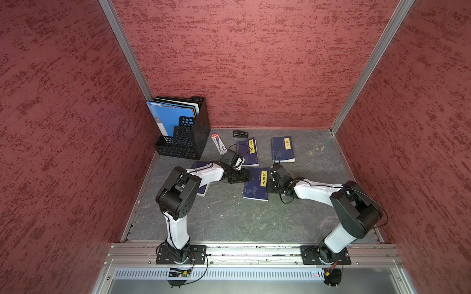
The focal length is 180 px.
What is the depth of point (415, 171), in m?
0.688
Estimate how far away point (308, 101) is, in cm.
108.7
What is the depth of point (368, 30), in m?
0.799
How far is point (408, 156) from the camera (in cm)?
72.2
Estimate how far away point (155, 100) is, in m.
0.932
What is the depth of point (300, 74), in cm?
95.2
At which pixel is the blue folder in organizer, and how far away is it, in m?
(168, 118), 0.927 m
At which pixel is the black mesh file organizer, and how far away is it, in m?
(189, 130), 0.867 m
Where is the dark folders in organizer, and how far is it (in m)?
(194, 104), 0.917 m
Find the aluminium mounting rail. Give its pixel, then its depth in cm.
(361, 255), 77.2 cm
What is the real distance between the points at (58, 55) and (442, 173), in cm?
129.0
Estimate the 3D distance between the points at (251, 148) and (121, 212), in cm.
74.2
